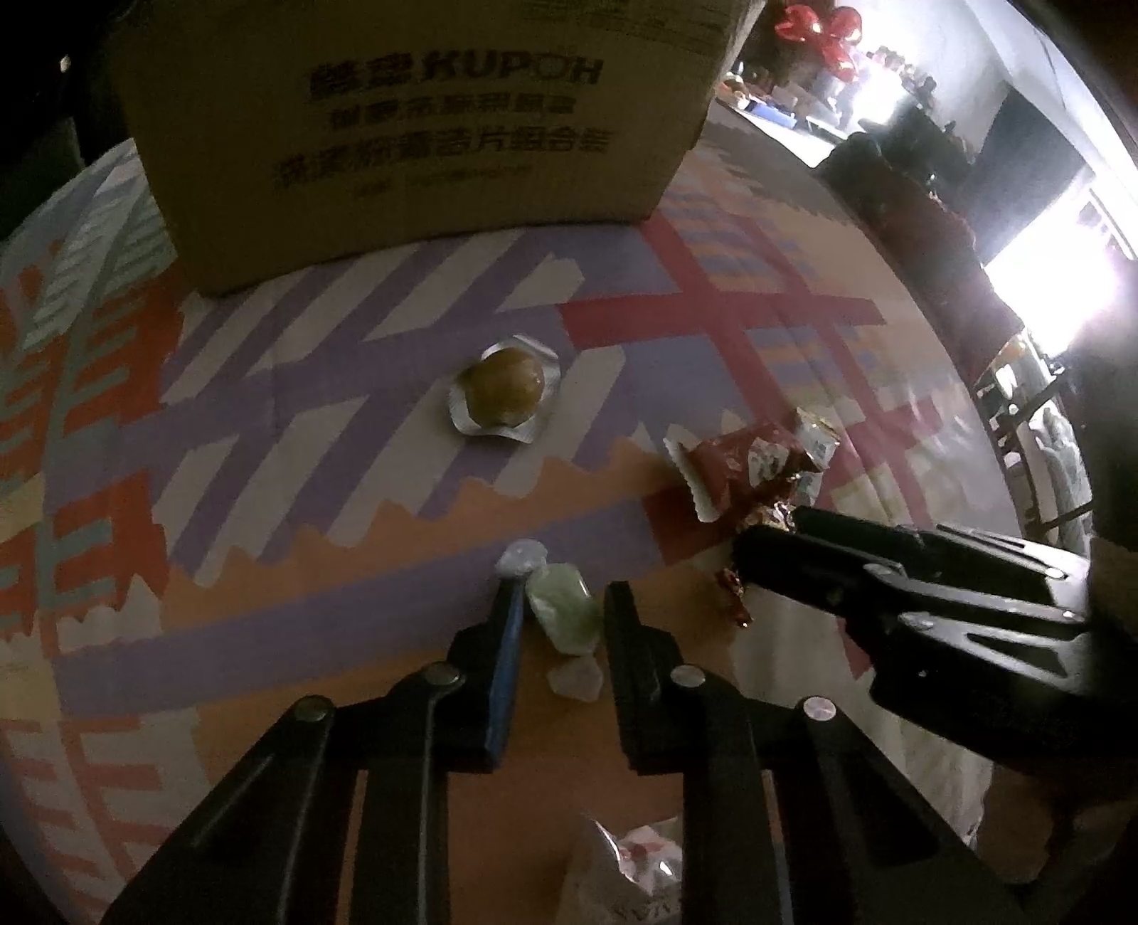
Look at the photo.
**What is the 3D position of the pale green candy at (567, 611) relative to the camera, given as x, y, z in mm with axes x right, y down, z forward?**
(1, 35, 117)

